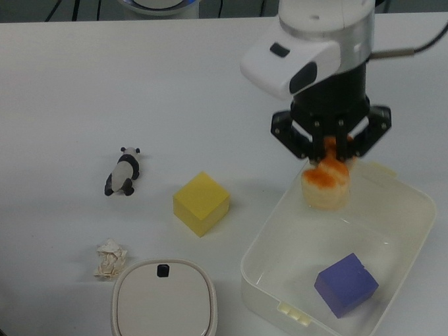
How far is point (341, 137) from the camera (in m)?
0.652
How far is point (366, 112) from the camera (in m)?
0.627
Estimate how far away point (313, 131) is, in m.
0.650
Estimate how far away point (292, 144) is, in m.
0.677
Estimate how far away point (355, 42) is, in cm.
53.6
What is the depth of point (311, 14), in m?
0.515
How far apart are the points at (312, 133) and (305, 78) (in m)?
0.121
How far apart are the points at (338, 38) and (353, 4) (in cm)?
3.1
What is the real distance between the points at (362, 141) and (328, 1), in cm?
19.7
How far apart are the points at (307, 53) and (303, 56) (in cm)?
0.4
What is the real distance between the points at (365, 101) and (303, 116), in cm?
6.9
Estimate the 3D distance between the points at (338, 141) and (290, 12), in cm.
17.7
